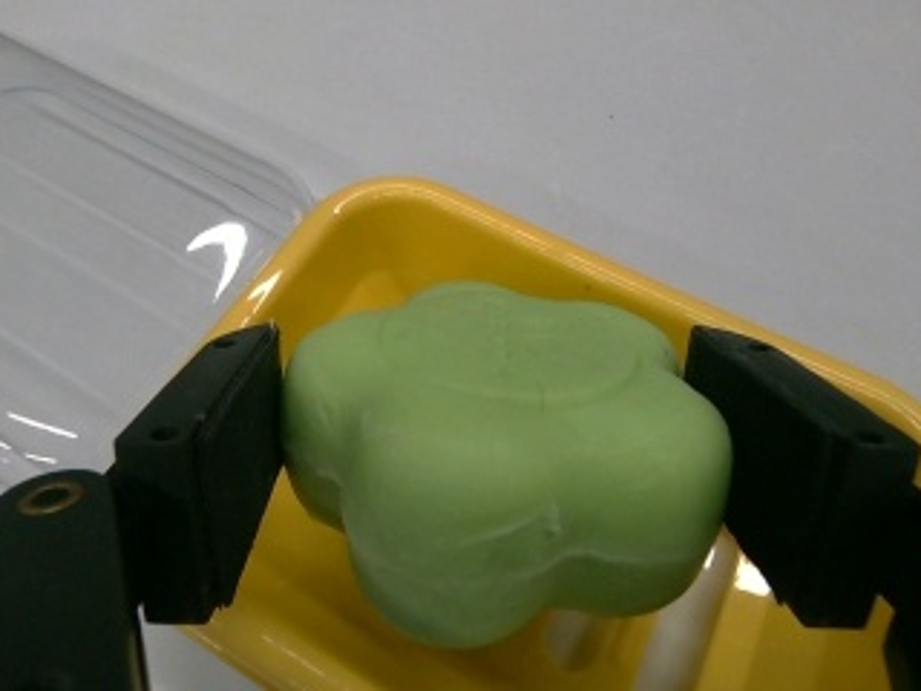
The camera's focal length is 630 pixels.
[request] Judging by the image, how wide do you think the green flower-shaped soap bar is?
(A) 2.6cm (B) 12.0cm (C) 5.6cm
[reply] (C) 5.6cm
[request] What's the range from the camera to the green flower-shaped soap bar?
(A) 7.1cm (B) 3.4cm
[reply] (A) 7.1cm
